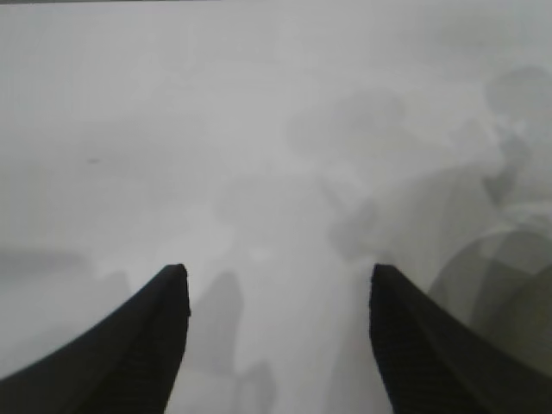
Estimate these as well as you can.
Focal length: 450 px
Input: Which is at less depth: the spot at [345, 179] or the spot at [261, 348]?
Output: spot at [261, 348]
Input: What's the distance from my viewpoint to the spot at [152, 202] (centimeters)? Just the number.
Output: 23.9
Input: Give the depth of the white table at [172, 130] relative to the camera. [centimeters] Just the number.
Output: 25.6
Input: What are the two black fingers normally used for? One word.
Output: Grasping
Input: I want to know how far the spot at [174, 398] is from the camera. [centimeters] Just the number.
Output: 21.4
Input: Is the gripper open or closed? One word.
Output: Open
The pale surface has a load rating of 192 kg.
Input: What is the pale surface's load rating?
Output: 192 kg
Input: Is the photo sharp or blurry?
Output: Blurry and low in detail
